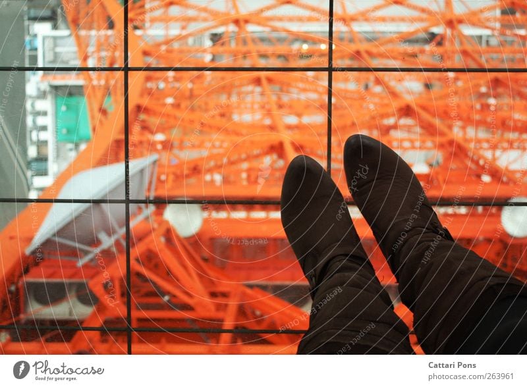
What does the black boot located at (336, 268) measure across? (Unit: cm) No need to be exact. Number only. 8
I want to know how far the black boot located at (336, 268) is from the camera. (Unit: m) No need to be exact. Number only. 0.87
